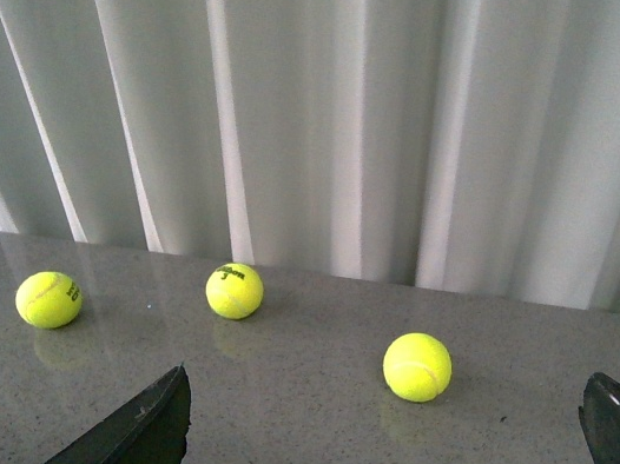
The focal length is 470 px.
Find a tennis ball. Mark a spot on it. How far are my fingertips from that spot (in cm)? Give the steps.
Where the fingertips would meet: at (376, 383), depth ≈ 10.0 cm
Tennis ball: at (416, 360), depth ≈ 44.6 cm
Ahead = object depth - fingertip depth = 44.6 - 10.0 = 34.6 cm
Right of the fingertips ≈ 6.5 cm
Down from the fingertips ≈ 5.6 cm
Total distance = √(ahead² + right² + down²) = √(34.6² + 6.5² + 5.6²) = 35.6 cm
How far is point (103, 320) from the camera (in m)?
0.586
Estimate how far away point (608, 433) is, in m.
0.090
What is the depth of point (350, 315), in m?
0.611
